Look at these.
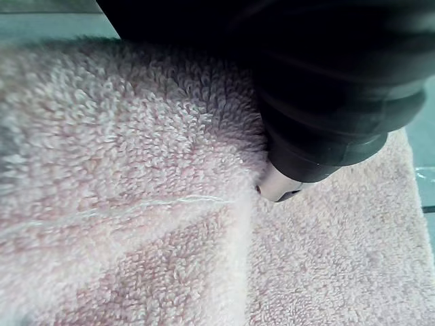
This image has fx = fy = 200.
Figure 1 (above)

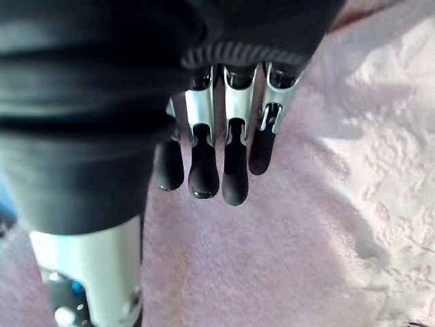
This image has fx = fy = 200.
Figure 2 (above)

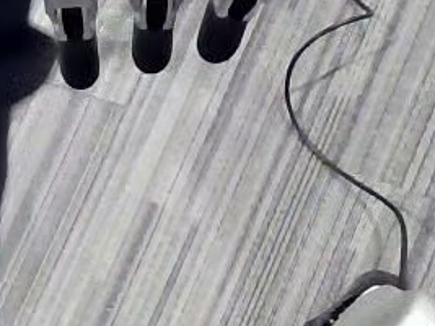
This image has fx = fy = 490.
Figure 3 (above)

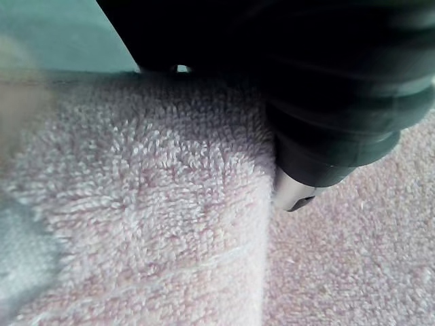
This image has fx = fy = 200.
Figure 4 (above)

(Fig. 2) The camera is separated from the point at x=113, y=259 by 0.063 metres.
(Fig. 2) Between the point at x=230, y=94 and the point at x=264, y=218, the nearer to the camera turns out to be the point at x=230, y=94.
